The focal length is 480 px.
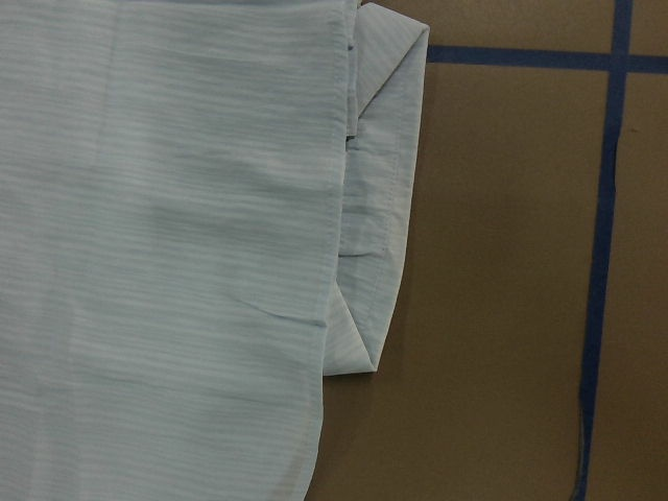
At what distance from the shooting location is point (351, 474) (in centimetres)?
28.6

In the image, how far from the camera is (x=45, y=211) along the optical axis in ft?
0.966

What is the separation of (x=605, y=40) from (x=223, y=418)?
0.313 m

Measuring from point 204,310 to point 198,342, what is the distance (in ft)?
0.066

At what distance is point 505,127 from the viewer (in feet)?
0.913

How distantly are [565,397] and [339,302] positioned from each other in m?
0.141

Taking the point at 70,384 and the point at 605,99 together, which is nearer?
the point at 605,99

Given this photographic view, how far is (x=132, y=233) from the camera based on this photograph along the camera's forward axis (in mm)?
287

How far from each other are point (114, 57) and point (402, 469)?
0.300 m

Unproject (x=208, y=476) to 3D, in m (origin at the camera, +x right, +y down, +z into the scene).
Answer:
(-0.077, 0.138, 0.291)

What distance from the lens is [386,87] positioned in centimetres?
28.0

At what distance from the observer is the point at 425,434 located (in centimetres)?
28.3

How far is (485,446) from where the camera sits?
28.1 centimetres

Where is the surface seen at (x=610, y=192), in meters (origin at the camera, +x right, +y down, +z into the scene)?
(0.156, -0.032, 0.274)

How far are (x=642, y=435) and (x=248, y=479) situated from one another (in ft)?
0.755

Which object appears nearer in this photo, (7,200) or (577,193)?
(577,193)

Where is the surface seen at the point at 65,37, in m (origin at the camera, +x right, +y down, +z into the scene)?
(-0.164, -0.129, 0.292)

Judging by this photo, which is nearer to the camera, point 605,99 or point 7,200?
point 605,99

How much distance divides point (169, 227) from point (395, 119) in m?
0.146

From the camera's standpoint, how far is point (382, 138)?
0.922 feet

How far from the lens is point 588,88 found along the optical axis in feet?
0.901
